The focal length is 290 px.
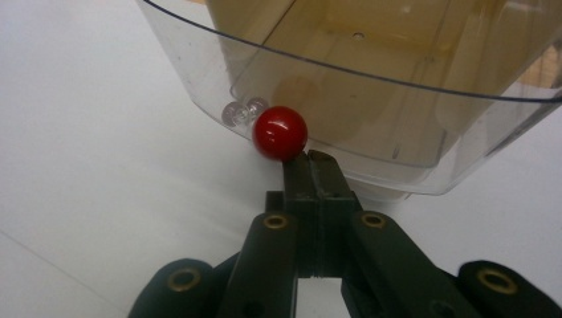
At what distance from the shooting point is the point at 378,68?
0.828 ft

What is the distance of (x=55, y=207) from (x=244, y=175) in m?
0.16

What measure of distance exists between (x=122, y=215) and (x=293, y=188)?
0.643 feet

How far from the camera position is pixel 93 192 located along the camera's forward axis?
0.24 metres

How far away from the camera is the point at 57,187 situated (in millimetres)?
245

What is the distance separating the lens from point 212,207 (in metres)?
0.23

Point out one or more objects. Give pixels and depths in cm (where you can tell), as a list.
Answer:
- red knob [279,133]: 10.3 cm
- clear curved plastic cover [345,86]

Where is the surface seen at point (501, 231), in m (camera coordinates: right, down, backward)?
(0.159, 0.051, -0.204)

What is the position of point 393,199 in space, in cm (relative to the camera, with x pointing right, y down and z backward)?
(8.6, 3.0, -21.8)

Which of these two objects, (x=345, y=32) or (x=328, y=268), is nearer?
(x=328, y=268)

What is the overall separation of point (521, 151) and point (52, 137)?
1.353 feet

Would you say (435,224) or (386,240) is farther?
(435,224)

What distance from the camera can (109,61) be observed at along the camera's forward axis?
1.018 feet

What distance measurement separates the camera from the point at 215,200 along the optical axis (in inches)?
9.01

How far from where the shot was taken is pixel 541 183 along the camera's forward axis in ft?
0.71

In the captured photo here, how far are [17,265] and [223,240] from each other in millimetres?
158

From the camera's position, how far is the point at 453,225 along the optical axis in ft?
0.68
